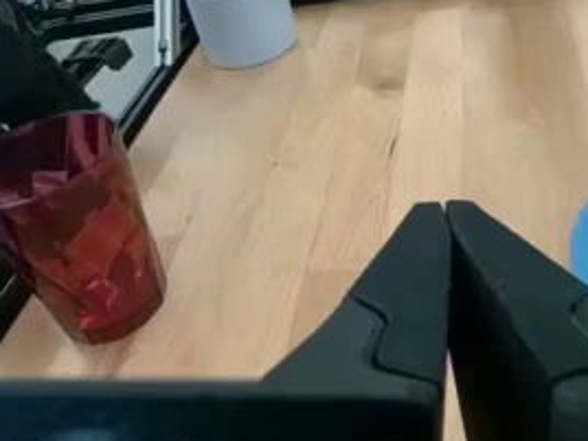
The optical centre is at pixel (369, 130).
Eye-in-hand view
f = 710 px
Question: Provide the 3D position vector of the cup in the camera's frame, axes x right, y up, z backward, in cm.
Answer: (-16.9, -4.4, -35.0)

